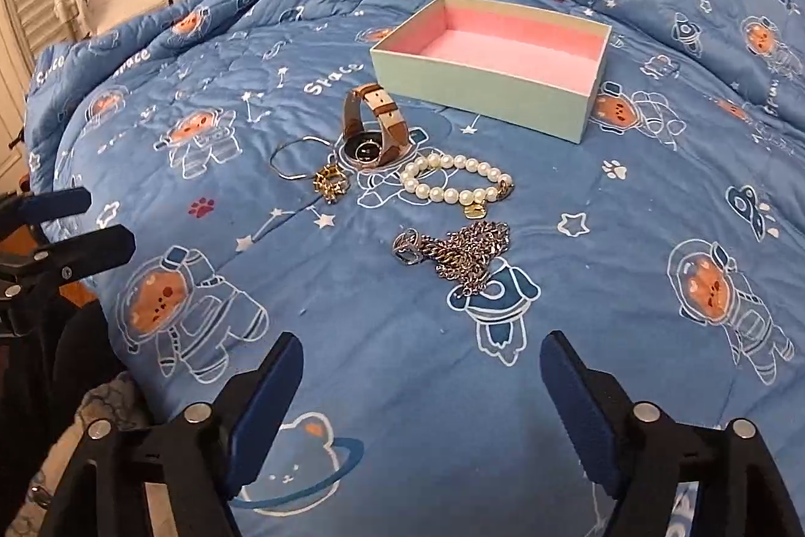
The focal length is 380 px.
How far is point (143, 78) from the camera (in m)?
0.416
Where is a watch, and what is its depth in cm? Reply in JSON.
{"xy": [367, 149], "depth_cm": 27.9}
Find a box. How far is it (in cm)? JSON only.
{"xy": [517, 64], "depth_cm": 35.9}
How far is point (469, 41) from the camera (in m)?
0.394
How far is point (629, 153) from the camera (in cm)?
27.1
